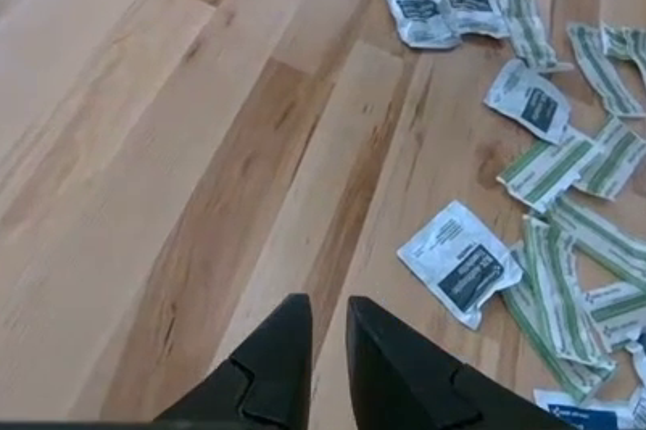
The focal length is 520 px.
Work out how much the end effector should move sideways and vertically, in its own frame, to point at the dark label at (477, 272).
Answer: It's 92 mm right and 57 mm down.
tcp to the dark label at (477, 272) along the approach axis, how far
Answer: About 159 mm, forward only.
